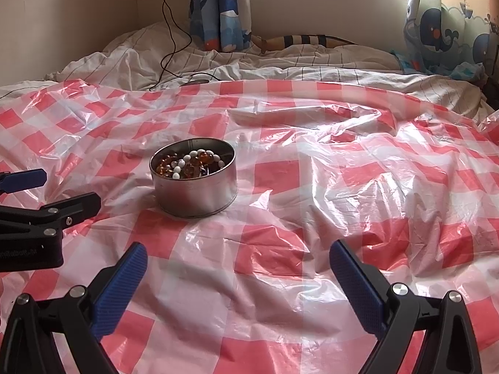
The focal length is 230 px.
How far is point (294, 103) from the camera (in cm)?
42.6
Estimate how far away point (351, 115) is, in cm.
39.2
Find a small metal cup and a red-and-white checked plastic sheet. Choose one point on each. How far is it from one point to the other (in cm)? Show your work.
Small metal cup: pixel (205, 196), depth ≈ 22.3 cm
Red-and-white checked plastic sheet: pixel (238, 316), depth ≈ 14.6 cm
Offset across the image ≈ 9.2 cm
Depth offset = 22.3 − 14.6 = 7.7 cm
Straight-line distance = √(offset across the image² + depth offset²) = √(9.2² + 7.7²) = 12.0 cm
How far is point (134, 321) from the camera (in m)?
0.144
